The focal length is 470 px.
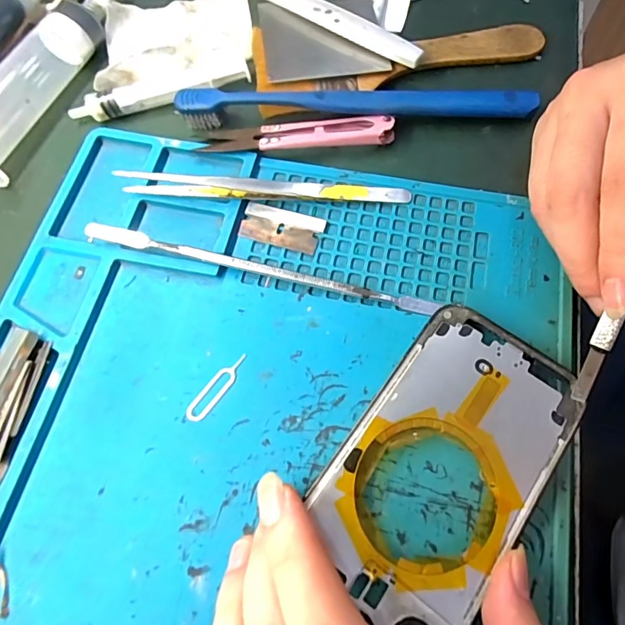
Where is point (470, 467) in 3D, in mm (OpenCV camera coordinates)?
(64, 61, 182)

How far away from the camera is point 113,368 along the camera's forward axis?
0.21 metres

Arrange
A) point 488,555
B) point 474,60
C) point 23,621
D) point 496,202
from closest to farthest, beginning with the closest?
point 488,555 < point 23,621 < point 496,202 < point 474,60

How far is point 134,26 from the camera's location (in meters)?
0.28

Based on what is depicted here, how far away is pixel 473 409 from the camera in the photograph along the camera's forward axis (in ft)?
0.59

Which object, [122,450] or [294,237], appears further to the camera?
[294,237]

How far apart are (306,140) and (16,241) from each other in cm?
14.7

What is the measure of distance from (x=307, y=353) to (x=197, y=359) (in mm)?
47

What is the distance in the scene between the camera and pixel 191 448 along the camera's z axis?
0.20 metres

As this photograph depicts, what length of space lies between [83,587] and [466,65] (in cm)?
30.0

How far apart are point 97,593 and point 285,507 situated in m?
0.09

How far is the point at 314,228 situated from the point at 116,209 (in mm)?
98

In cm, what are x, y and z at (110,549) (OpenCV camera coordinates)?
(-7.2, 8.7, 18.8)

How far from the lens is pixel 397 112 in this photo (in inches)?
9.25

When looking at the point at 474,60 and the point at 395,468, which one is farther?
the point at 474,60

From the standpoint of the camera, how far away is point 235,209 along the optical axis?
0.23 meters

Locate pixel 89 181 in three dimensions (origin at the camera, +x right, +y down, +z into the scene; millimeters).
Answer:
(-109, -67, 249)

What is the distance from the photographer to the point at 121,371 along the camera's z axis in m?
0.21

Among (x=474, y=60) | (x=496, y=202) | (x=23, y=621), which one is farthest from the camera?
(x=474, y=60)

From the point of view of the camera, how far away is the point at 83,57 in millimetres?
269

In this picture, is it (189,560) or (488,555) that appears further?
(189,560)

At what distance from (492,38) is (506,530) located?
253mm

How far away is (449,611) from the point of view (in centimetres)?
16.2
